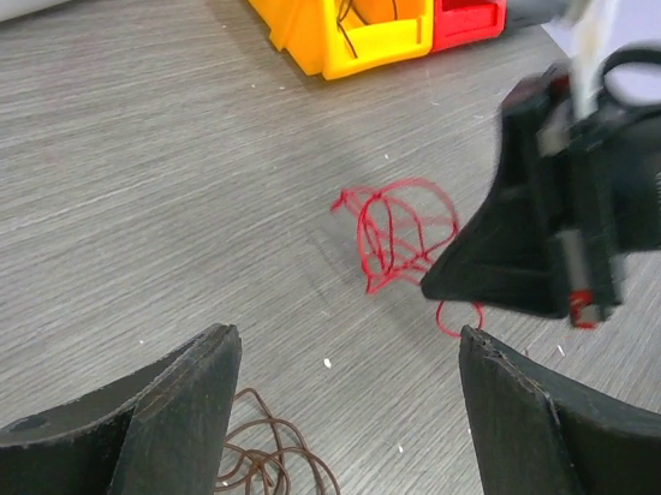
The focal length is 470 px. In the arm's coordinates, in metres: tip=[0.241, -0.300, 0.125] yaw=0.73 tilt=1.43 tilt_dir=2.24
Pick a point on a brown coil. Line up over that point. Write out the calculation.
Brown coil: pixel (277, 488)
Where the gripper would land: (265, 420)
Error right in the picture ≈ 0.009 m
Error up in the picture ≈ -0.030 m
Picture right, in the arm's axes = (cos(yaw), sin(yaw)) = (cos(0.73), sin(0.73)) = (0.745, 0.667)
Picture up, in the arm's axes = (-sin(yaw), cos(yaw)) = (-0.667, 0.745)
Move = error right * picture right + error up * picture up = 0.009 * (0.745, 0.667) + (-0.030) * (-0.667, 0.745) = (0.027, -0.016) m
Target = tip + move = (0.241, -0.300) + (0.027, -0.016) = (0.268, -0.316) m
Distance to move = sqrt(0.027^2 + (-0.016)^2) = 0.031 m
Lined up already (within 0.02 m)? 0.031 >= 0.02, so no
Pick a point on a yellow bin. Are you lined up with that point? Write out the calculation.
Yellow bin: pixel (338, 33)
Where the gripper would land: (265, 420)
Error right in the picture ≈ 0.012 m
Error up in the picture ≈ 0.244 m
Picture right, in the arm's axes = (cos(yaw), sin(yaw)) = (cos(0.73), sin(0.73)) = (0.745, 0.667)
Picture up, in the arm's axes = (-sin(yaw), cos(yaw)) = (-0.667, 0.745)
Move = error right * picture right + error up * picture up = 0.012 * (0.745, 0.667) + 0.244 * (-0.667, 0.745) = (-0.154, 0.190) m
Target = tip + move = (0.241, -0.300) + (-0.154, 0.190) = (0.087, -0.110) m
Distance to move = sqrt((-0.154)^2 + 0.190^2) = 0.245 m
Lined up (within 0.02 m)? 0.245 >= 0.02, so no
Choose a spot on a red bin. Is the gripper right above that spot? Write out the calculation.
Red bin: pixel (466, 19)
Where the gripper would land: (265, 420)
Error right in the picture ≈ 0.136 m
Error up in the picture ≈ 0.352 m
Picture right, in the arm's axes = (cos(yaw), sin(yaw)) = (cos(0.73), sin(0.73)) = (0.745, 0.667)
Picture up, in the arm's axes = (-sin(yaw), cos(yaw)) = (-0.667, 0.745)
Move = error right * picture right + error up * picture up = 0.136 * (0.745, 0.667) + 0.352 * (-0.667, 0.745) = (-0.133, 0.353) m
Target = tip + move = (0.241, -0.300) + (-0.133, 0.353) = (0.108, 0.053) m
Distance to move = sqrt((-0.133)^2 + 0.353^2) = 0.377 m
Lined up (within 0.02 m)? 0.377 >= 0.02, so no
